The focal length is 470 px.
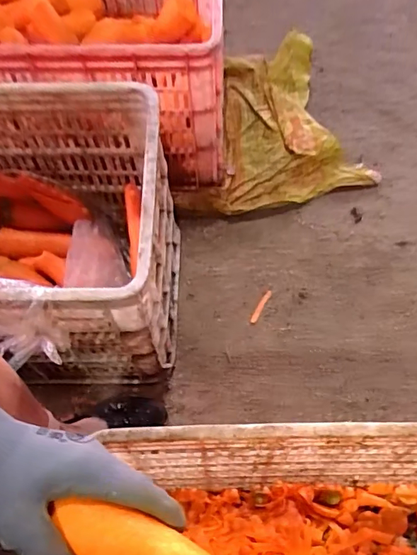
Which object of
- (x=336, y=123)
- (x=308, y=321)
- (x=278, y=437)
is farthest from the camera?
(x=336, y=123)

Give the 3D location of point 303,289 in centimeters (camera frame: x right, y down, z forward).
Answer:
(17.9, 3.1, 89.1)

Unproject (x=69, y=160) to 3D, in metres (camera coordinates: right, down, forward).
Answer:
(-0.223, -0.175, 0.858)

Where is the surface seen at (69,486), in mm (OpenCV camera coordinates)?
(-89, 134, 284)

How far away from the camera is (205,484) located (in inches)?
25.36

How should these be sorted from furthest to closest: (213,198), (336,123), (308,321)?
(336,123) > (213,198) > (308,321)

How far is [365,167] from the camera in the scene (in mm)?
1023

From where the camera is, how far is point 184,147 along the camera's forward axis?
95.0cm

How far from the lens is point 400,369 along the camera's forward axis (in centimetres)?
79.0

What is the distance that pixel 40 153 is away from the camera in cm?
84.8

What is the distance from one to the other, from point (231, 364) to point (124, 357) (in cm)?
19.4

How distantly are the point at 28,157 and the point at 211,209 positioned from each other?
0.329 metres

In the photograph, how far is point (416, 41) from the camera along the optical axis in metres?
1.236

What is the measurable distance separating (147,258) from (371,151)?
67.0 cm

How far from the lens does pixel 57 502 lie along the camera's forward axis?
287 mm

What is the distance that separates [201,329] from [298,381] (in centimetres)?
19.7

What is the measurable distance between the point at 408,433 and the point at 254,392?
1.154 feet

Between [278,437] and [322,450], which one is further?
[322,450]

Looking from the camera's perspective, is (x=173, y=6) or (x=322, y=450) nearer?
(x=322, y=450)

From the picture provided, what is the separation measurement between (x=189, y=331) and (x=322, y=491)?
361 mm

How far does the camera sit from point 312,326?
2.767 ft

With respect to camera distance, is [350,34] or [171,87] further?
[350,34]

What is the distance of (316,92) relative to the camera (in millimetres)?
1153
